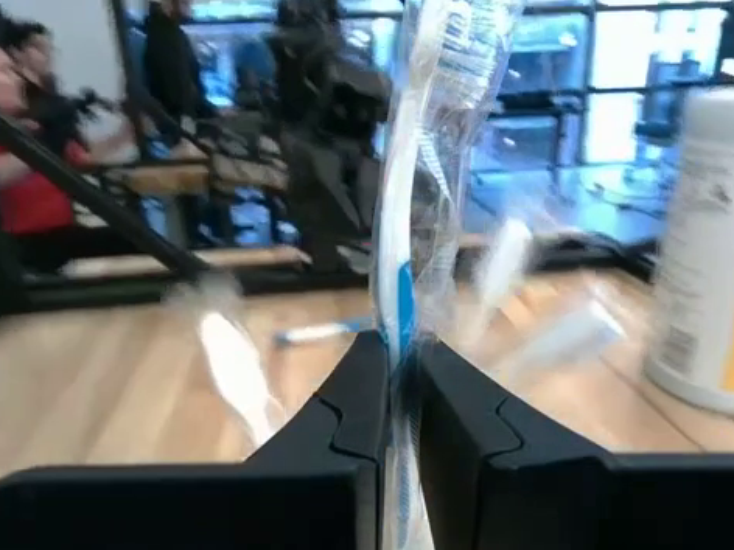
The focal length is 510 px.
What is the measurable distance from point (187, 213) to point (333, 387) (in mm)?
1621

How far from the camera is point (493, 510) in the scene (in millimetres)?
58

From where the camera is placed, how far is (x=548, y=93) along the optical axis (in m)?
4.308

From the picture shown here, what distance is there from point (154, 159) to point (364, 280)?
51.26 inches

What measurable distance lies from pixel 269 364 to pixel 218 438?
0.101 m

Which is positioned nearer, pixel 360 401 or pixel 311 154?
pixel 360 401

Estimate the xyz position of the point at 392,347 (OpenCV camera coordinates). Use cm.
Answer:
(0.5, 1.4, 9.8)

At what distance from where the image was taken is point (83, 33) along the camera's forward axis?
284.1cm

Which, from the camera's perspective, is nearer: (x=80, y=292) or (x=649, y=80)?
(x=80, y=292)

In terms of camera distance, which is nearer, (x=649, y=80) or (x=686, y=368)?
(x=686, y=368)

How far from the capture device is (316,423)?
0.218ft

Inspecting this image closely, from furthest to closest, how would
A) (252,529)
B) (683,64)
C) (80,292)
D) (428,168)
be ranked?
(683,64) → (80,292) → (428,168) → (252,529)

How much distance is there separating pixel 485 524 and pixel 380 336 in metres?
0.049

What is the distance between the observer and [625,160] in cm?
441.3

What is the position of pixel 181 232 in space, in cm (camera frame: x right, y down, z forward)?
(-58.6, -13.5, 157.9)

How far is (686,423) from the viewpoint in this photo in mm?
349

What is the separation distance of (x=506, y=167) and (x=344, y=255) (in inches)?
164.00

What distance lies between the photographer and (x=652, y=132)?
4.268 metres

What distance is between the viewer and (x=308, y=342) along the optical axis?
1.563 ft

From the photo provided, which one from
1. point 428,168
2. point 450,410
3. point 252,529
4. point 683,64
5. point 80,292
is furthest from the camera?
point 683,64

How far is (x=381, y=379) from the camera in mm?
82

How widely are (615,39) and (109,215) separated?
4.678 metres

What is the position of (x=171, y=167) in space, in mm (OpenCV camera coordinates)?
(-606, -335, 1553)
